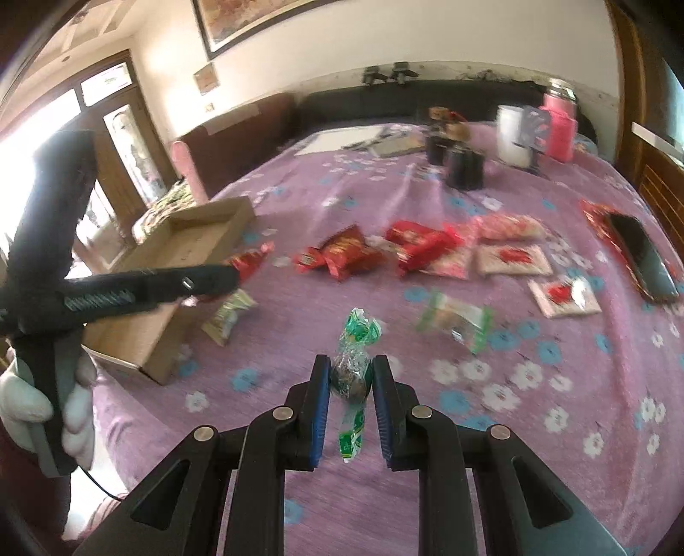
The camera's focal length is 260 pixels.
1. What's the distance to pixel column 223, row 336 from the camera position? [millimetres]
The range from the camera to pixel column 223, row 336 is 233 mm.
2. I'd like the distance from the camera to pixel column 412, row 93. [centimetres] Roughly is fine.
The camera sees pixel column 412, row 93 at a depth of 113 cm.
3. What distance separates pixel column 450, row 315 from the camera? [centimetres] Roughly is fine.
The camera sees pixel column 450, row 315 at a depth of 18 cm.
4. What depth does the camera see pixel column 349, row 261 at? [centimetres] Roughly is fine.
In this image, the depth of pixel column 349, row 261 is roughly 24 cm.
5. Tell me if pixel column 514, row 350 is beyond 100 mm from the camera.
yes
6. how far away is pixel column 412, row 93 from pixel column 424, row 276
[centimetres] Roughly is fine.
Pixel column 412, row 93 lies at a distance from pixel column 424, row 276 of about 145 cm.
